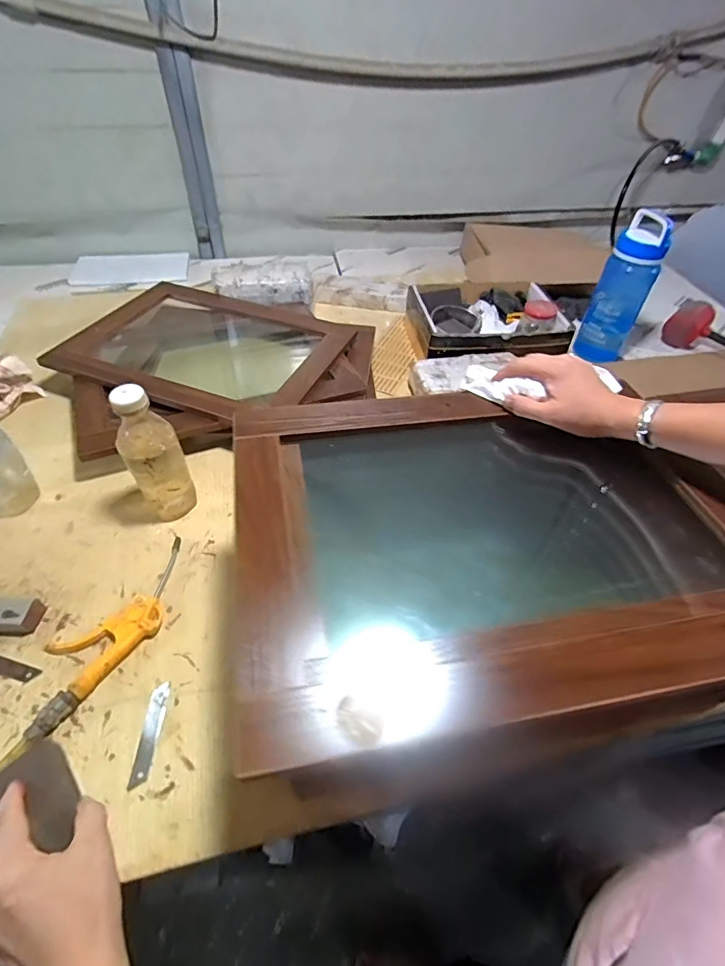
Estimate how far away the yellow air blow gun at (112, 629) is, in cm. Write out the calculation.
Endpoints: (179, 537), (24, 744)
Physical size ≈ 30.8 cm
Apparent size = √((179 - 24)² + (744 - 537)²) = 259 px
Focal length ≈ 470 px
Distance from the camera = focal length · physical size / apparent size = 470 · 30.8 / 259 = 55.9 cm
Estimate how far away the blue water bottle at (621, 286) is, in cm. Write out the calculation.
Endpoints: (657, 212), (589, 362)
Physical size ≈ 34.9 cm
Apparent size = √((657 - 589)² + (362 - 212)²) = 165 px
Distance from the camera = focal length · physical size / apparent size = 470 · 34.9 / 165 = 99.4 cm
